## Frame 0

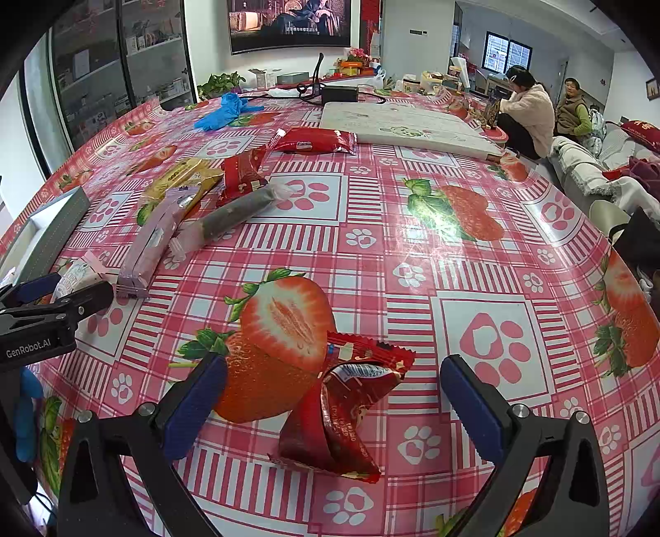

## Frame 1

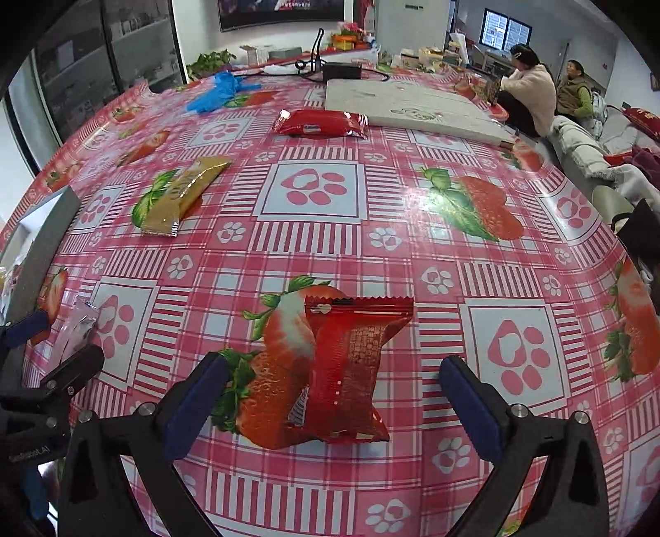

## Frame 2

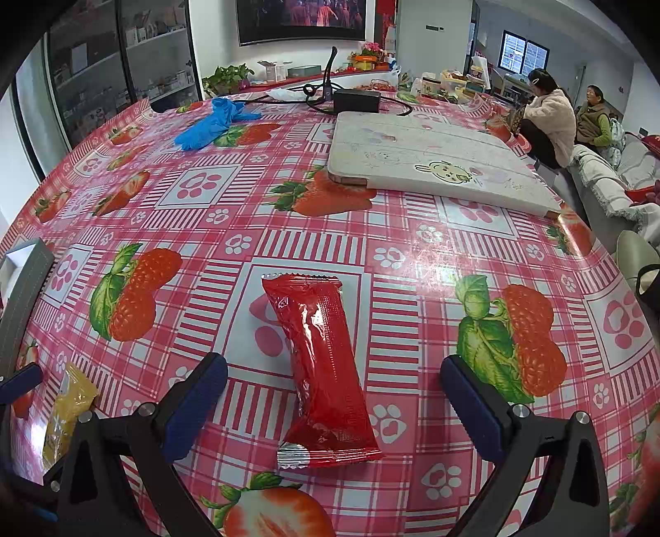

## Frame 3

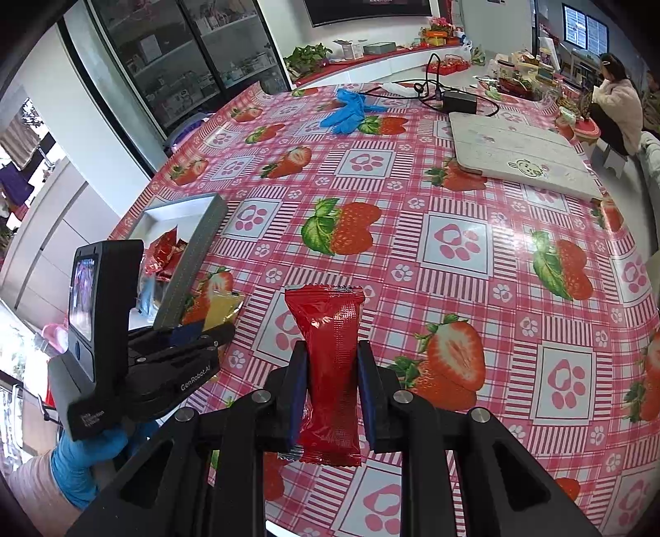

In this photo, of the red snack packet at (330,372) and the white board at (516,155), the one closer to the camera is the red snack packet.
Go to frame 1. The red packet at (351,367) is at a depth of 85 millimeters.
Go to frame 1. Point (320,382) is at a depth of 84 millimeters.
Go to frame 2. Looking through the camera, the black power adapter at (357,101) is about 288 millimeters away.
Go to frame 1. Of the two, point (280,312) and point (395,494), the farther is point (280,312).
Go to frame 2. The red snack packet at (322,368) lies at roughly 95 millimeters from the camera.
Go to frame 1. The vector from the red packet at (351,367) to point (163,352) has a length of 100 millimeters.
